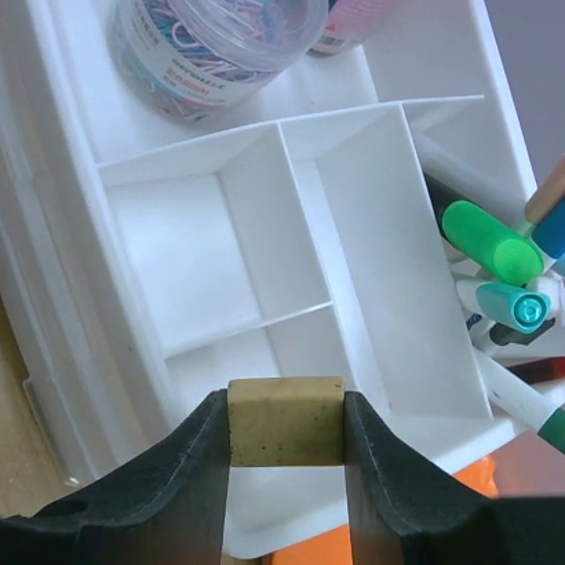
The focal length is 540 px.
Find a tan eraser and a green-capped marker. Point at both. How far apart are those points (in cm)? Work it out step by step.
Tan eraser: at (287, 429), depth ≈ 14.1 cm
Green-capped marker: at (502, 245), depth ≈ 17.4 cm
Gap in the image plane ≈ 8.6 cm
Depth gap = 17.4 − 14.1 = 3.3 cm
Total distance = √(gap in the image plane² + depth gap²) = √(8.6² + 3.3²) = 9.2 cm
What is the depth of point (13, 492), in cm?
33.6
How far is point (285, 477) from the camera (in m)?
0.21
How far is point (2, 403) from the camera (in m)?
0.34
